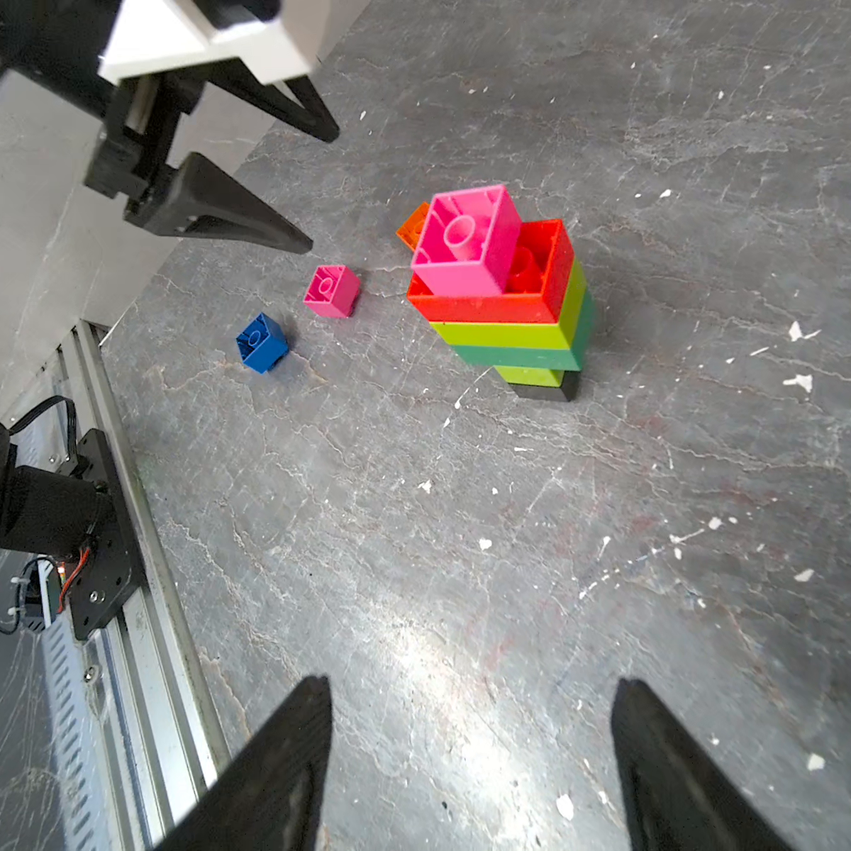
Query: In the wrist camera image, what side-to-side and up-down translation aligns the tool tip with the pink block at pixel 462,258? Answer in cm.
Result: left 1 cm and up 6 cm
